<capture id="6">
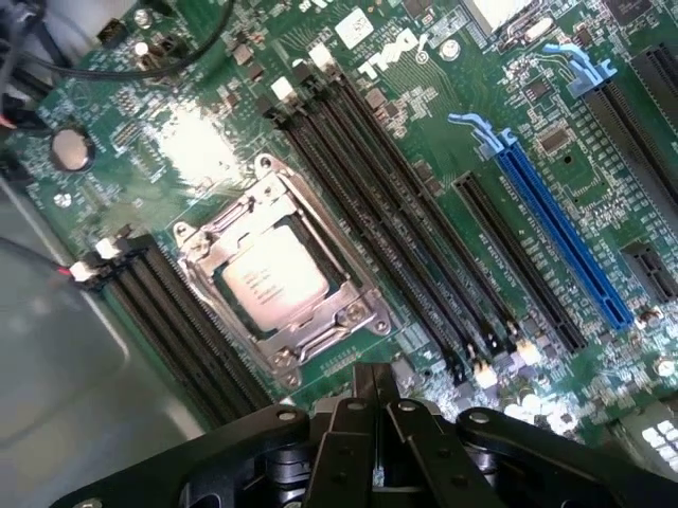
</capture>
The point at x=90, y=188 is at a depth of 216 mm.
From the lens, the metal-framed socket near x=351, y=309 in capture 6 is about 193 mm away.
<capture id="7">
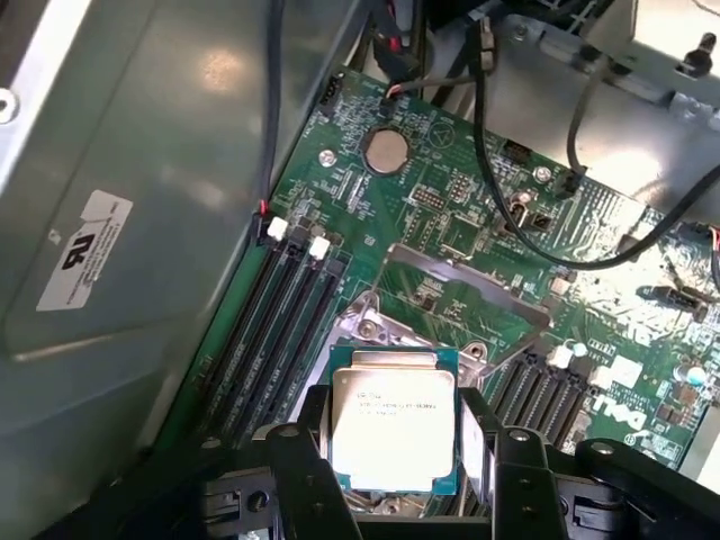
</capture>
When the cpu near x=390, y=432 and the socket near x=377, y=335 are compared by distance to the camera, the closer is the cpu.
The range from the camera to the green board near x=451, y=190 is 209 mm.
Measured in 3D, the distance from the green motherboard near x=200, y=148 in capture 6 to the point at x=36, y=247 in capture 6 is 102 mm.
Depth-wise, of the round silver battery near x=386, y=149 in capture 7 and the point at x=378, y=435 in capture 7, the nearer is the point at x=378, y=435 in capture 7.
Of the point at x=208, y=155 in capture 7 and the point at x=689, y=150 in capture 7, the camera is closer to the point at x=208, y=155 in capture 7.
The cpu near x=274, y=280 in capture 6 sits 198 mm from the camera.
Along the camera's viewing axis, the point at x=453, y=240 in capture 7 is 209 mm out.
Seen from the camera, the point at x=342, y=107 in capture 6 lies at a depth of 182 mm.
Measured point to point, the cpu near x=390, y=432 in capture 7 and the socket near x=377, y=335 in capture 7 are 70 mm apart.
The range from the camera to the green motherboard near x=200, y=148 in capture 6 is 200 mm.
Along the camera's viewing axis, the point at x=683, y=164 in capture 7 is 218 mm out.
